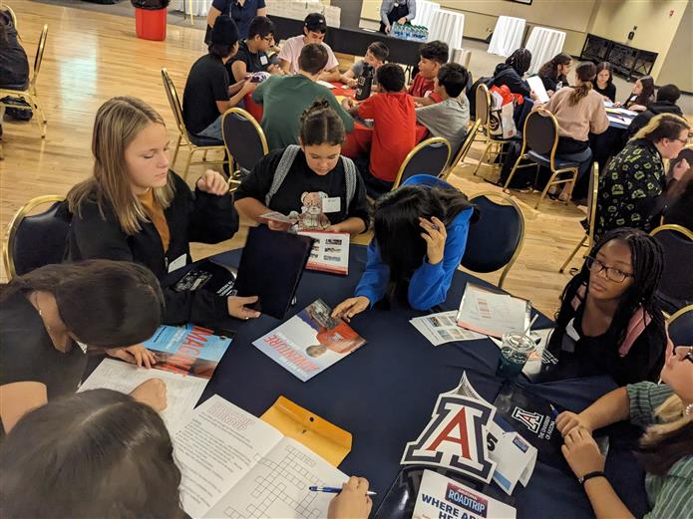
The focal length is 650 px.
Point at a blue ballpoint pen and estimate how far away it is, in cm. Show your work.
Position in the image: (331, 489)
Edges: (308, 488), (375, 493)
Size in pixels = sqrt((375 - 308)**2 + (493 - 488)**2) = 67 px
Actual size ~ 14.2 cm
Depth = focal length * actual size / size in pixels = 650 * 14.2 / 67 = 137.8 cm
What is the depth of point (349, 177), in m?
2.53
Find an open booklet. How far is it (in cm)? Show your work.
Position in the image: (247, 468)
Edges: (173, 440), (331, 496)
Size in pixels = sqrt((331 - 173)**2 + (496 - 440)**2) = 168 px
Actual size ~ 35.9 cm
Depth = focal length * actual size / size in pixels = 650 * 35.9 / 168 = 138.9 cm
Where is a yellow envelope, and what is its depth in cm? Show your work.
Position in the image: (309, 430)
Edges: (269, 407), (348, 452)
Size in pixels = sqrt((348 - 269)**2 + (452 - 407)**2) = 91 px
Actual size ~ 20.9 cm
Depth = focal length * actual size / size in pixels = 650 * 20.9 / 91 = 149.3 cm
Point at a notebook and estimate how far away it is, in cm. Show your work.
Position in the image: (272, 268)
Edges: (262, 312), (281, 231)
Size in pixels = sqrt((281 - 262)**2 + (312 - 231)**2) = 83 px
Actual size ~ 22.9 cm
Depth = focal length * actual size / size in pixels = 650 * 22.9 / 83 = 179.3 cm
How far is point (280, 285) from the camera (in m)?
1.78
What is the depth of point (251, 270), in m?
1.81
